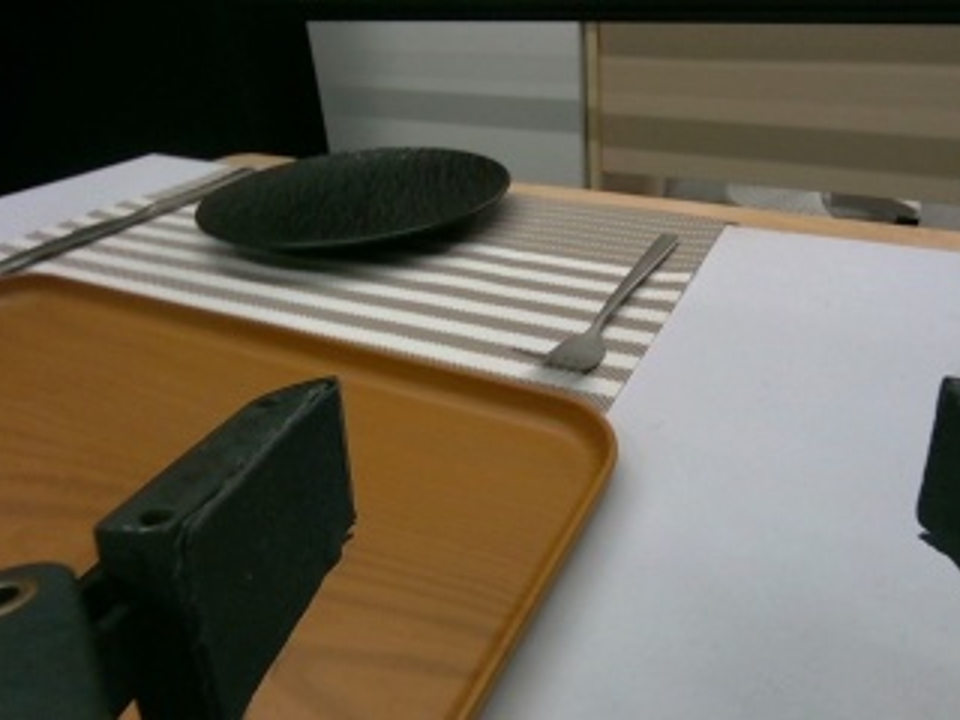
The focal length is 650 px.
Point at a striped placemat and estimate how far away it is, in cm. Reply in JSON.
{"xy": [466, 301], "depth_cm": 34.7}
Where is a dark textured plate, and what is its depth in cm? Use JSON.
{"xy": [334, 202], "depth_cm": 46.8}
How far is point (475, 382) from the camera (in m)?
0.264
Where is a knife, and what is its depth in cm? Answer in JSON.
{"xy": [82, 235], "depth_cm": 44.8}
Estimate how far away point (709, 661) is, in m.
0.169
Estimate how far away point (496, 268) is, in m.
0.381
